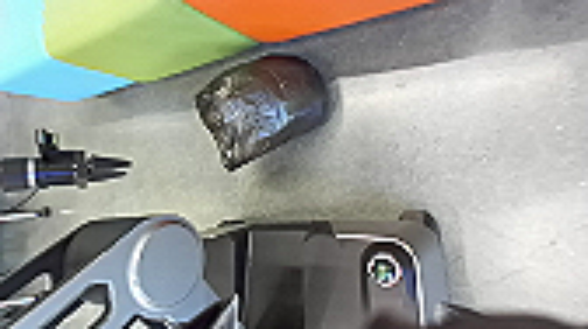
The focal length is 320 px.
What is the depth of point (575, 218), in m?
0.633
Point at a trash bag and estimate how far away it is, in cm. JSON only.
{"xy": [260, 103], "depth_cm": 79.3}
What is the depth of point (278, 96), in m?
0.799
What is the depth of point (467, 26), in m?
0.740
